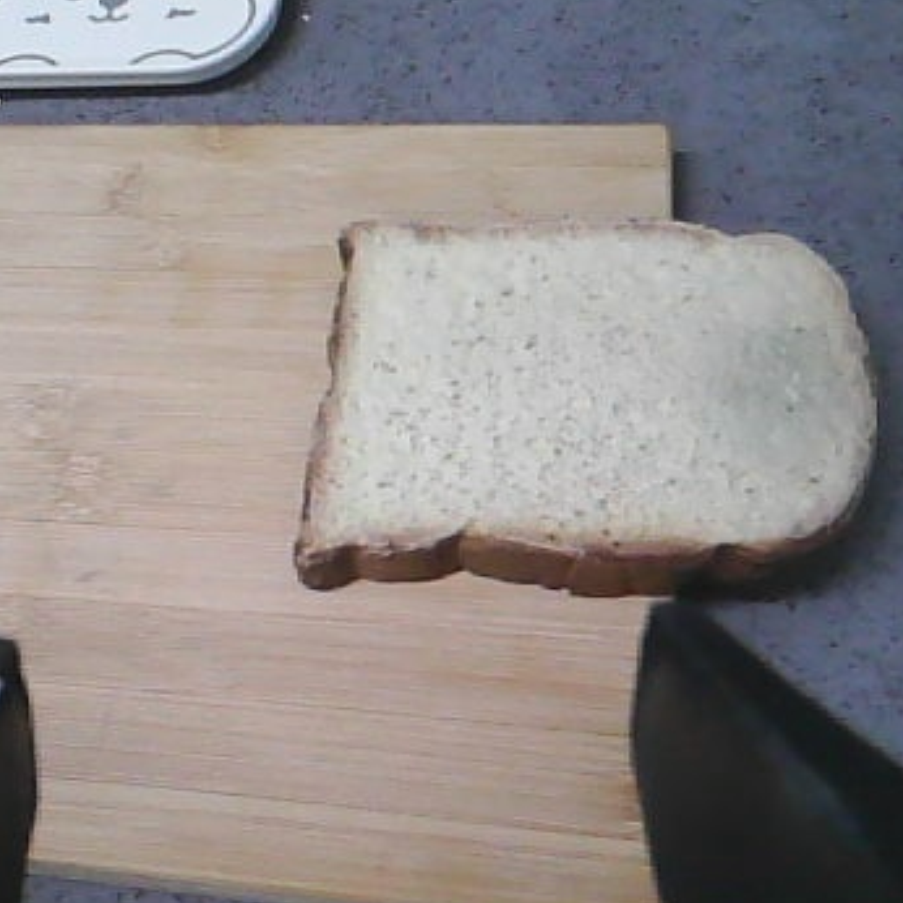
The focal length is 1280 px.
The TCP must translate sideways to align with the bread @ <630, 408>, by 7.4 cm to the right.
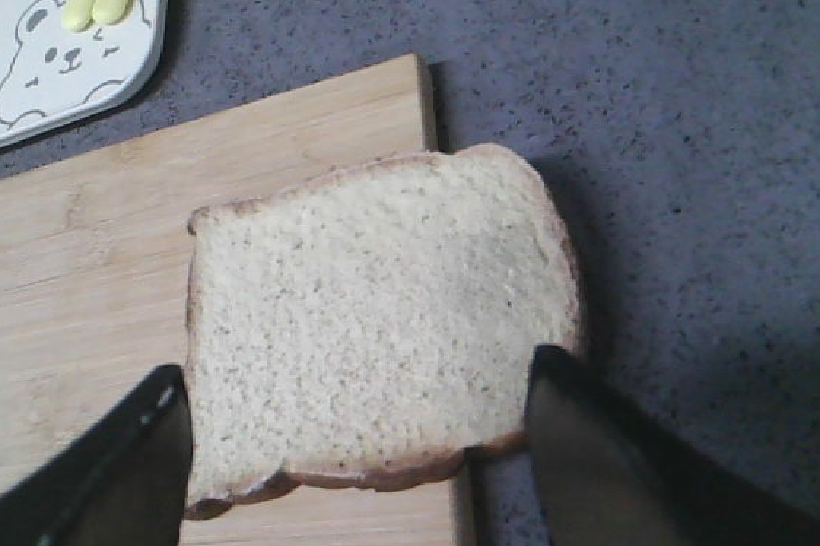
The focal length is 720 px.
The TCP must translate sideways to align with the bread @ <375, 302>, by 0.5 cm to the right.
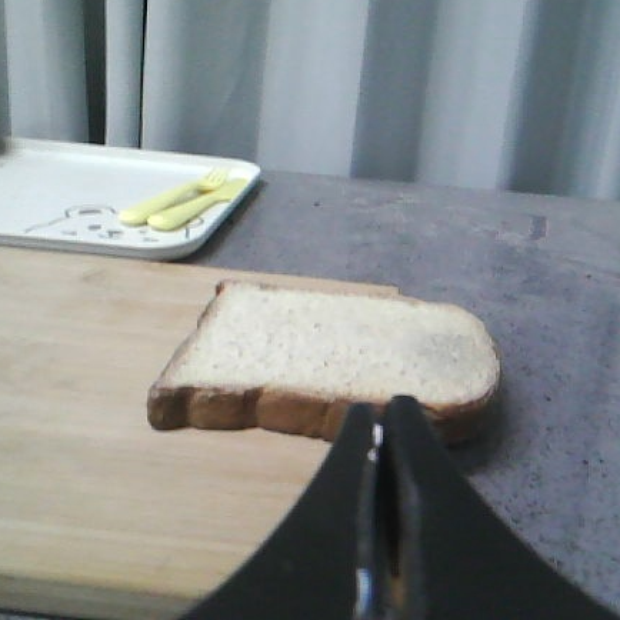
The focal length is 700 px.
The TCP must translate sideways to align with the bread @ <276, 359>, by 4.6 cm to the left.
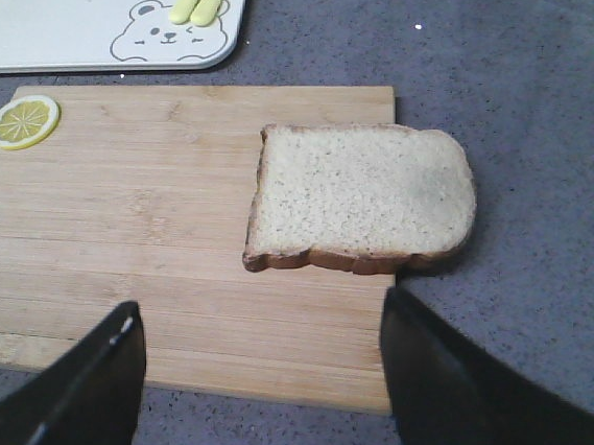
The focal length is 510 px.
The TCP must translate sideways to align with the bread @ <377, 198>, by 7.1 cm to the right.
